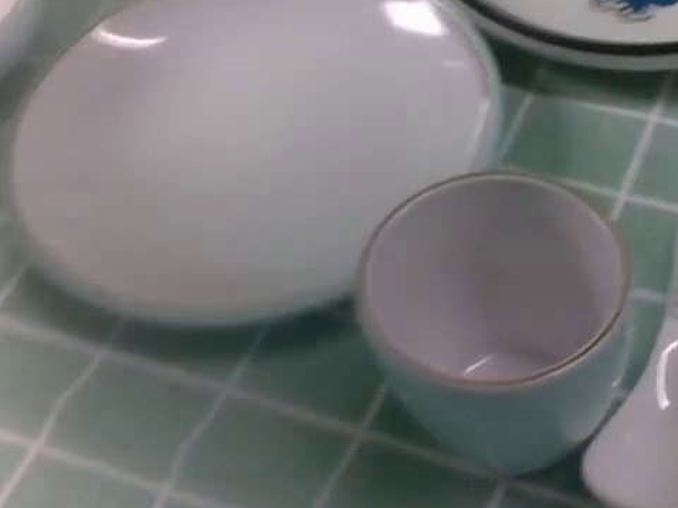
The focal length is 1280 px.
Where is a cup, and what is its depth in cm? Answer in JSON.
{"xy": [497, 266], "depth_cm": 38.5}
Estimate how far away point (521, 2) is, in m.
0.51
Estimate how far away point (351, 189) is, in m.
0.45
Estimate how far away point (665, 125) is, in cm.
47.0
